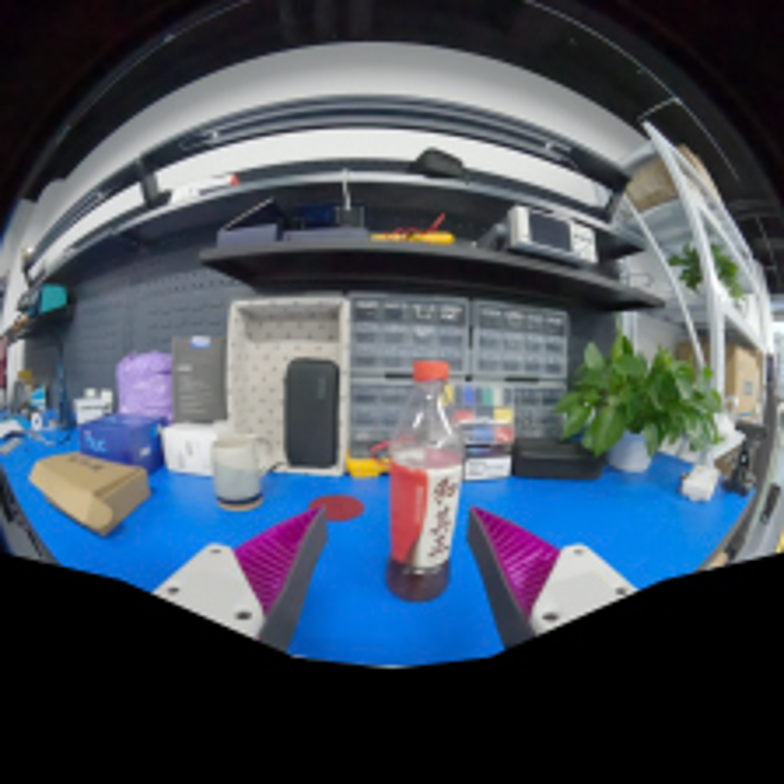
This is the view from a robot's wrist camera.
> Distance of the small grey cup near [239, 470] relative to the potted plant near [642, 397] in m?
roughly 0.765 m
> Seen from the camera, which is farther off, the small grey cup or the dark speaker-like block?
the dark speaker-like block
> Do you think the white box or the blue table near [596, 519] is closer to the camera?
the blue table
> how long is the dark speaker-like block
[m]
roughly 0.217 m
